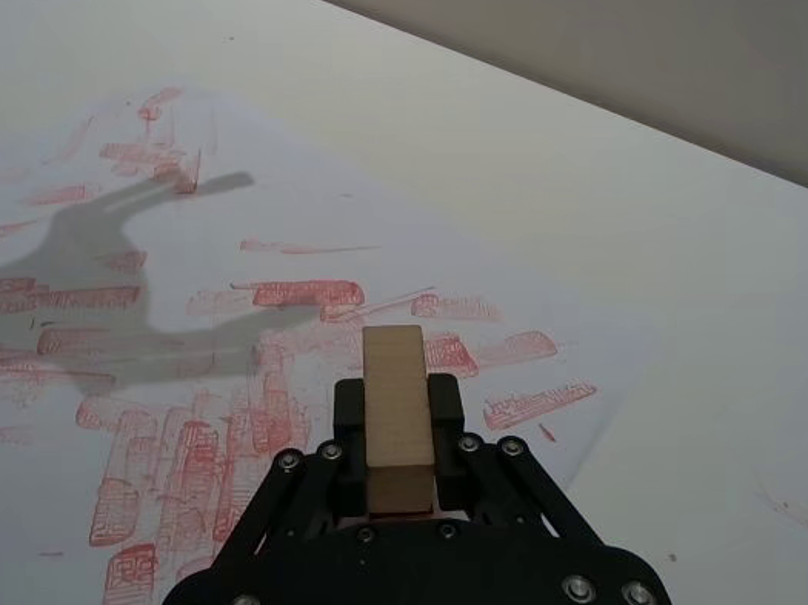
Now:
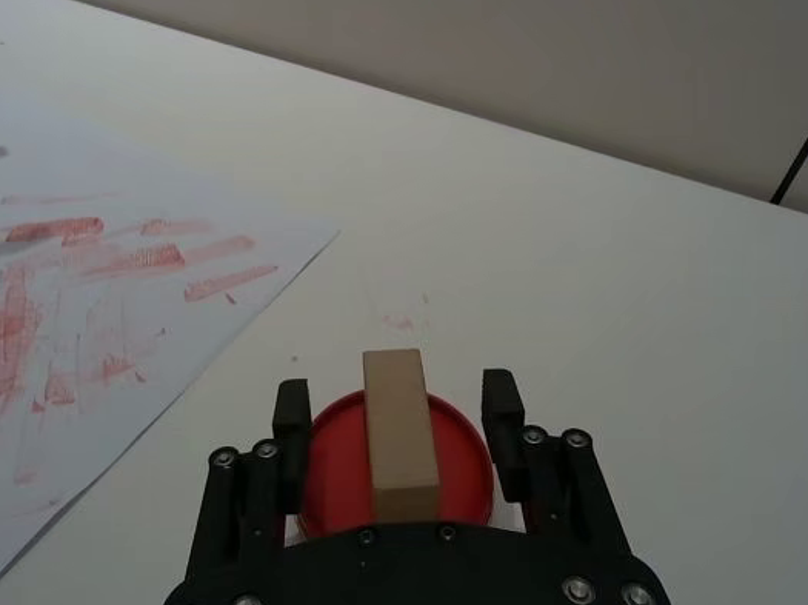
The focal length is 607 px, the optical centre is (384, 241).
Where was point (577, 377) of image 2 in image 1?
out of view
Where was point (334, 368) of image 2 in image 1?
[708, 572]
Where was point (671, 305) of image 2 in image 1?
out of view
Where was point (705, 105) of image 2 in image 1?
out of view
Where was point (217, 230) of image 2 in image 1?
[504, 319]
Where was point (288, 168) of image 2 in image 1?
[572, 237]
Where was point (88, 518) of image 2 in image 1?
out of view
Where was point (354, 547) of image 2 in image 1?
on the gripper
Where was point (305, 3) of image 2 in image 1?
[575, 23]
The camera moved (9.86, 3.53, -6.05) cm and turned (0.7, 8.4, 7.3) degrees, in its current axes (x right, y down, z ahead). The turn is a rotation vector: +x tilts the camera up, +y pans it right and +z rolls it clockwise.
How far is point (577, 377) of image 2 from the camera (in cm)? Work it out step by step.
Match in image 1: out of view, so can't triangulate
Estimated depth ≈ 25.2 cm
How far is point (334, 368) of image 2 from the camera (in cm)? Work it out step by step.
Match in image 1: (708, 572)
Lens distortion: small
With the camera's turn undone = (708, 572) rotated by (-0.7, -8.4, -7.3) degrees = (639, 523)
Disparity in x = 639 - 334 = 305 px
Pixels from centre = 639 - 384 = 255 px
Depth = (focal length * move right - pixels from centre * move ahead) / disparity = (607 * 9.86 - 255 * (-6.05)) / 305 = (5985.02 - (-1542.75)) / 305 = 7527.77 / 305 = 24.7 cm
